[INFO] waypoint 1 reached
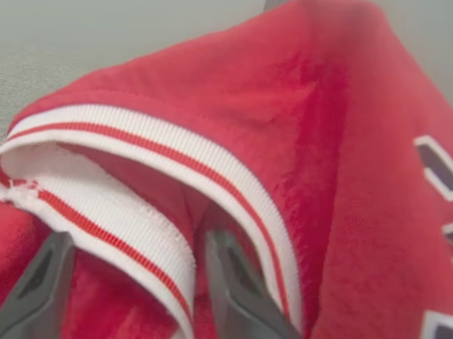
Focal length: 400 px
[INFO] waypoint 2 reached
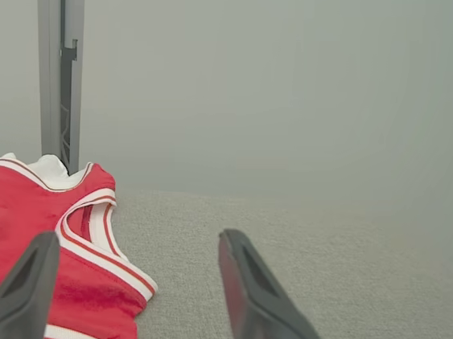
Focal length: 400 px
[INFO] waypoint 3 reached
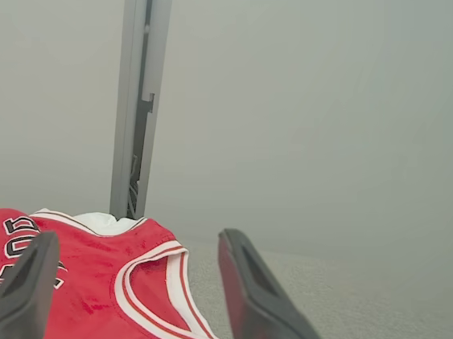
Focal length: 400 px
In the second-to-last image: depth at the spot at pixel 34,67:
656 millimetres.
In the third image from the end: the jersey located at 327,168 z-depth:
111 millimetres.
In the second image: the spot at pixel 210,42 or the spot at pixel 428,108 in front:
The spot at pixel 210,42.
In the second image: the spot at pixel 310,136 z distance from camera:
814 millimetres.
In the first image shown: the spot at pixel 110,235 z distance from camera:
96 millimetres.
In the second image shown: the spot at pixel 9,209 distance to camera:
327 millimetres.
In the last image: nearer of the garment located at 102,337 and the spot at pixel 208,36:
The garment located at 102,337.
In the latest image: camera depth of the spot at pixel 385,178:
788 millimetres.
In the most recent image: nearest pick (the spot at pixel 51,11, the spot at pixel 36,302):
The spot at pixel 36,302.
